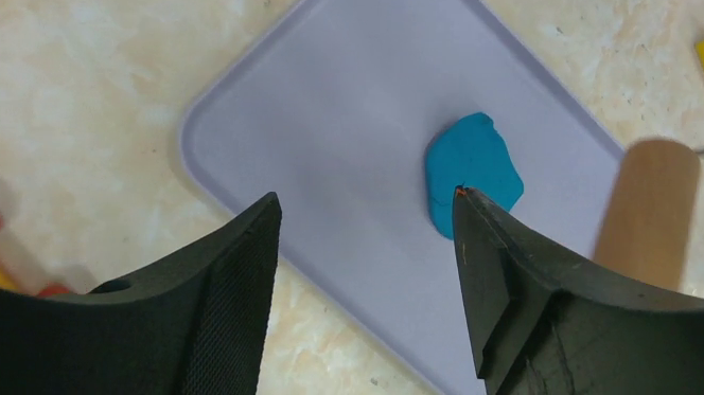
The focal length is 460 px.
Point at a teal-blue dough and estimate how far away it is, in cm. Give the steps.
Pixel: (467, 157)
Endpoints: (428, 193), (508, 152)
Apparent span = sqrt((508 - 428)^2 + (193 - 152)^2) = 90 px
Physical span ≈ 6.1 cm
Depth = focal length * physical span / apparent span = 460 * 6.1 / 90 = 31.2 cm
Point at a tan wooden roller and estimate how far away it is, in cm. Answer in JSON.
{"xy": [645, 231], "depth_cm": 17.8}
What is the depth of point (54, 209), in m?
0.245
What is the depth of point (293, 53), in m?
0.293
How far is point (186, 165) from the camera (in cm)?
26.4
